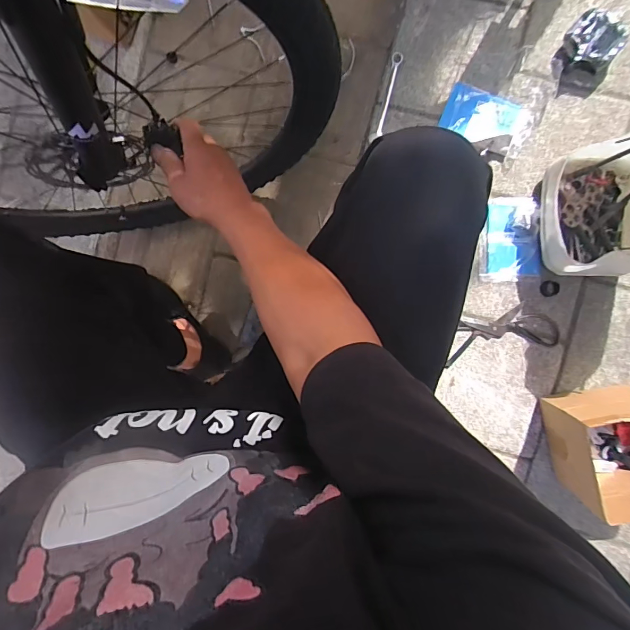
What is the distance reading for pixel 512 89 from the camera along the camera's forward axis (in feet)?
2.702

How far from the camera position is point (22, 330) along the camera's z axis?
51.4 cm

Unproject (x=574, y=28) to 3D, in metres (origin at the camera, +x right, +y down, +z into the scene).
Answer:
(0.478, -0.527, 0.779)

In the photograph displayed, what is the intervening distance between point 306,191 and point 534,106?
0.469m

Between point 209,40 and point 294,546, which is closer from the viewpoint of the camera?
point 294,546

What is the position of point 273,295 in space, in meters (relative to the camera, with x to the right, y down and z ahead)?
(-0.039, -0.019, 0.399)

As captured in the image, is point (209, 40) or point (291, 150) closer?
point (291, 150)

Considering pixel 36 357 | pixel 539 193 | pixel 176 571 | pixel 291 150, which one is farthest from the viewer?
pixel 539 193

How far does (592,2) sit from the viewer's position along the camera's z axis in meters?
0.803

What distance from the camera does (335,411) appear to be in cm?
29.5

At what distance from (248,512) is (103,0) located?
438 millimetres

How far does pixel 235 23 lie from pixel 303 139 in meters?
0.393

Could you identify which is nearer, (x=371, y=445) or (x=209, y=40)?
(x=371, y=445)

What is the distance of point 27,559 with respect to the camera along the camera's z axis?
0.263 metres

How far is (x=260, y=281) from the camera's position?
0.418m

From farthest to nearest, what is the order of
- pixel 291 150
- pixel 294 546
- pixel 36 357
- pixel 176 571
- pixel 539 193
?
1. pixel 539 193
2. pixel 291 150
3. pixel 36 357
4. pixel 176 571
5. pixel 294 546

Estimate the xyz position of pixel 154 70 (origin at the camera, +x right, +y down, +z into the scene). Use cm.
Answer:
(-33.6, -51.0, 88.3)

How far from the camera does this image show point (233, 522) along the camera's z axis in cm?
26.7

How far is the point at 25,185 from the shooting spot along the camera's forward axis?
0.918m

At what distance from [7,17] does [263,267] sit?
25.6 centimetres

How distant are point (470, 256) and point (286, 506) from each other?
10.89 inches

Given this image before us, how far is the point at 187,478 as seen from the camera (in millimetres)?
337

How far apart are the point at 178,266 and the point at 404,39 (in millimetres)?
654
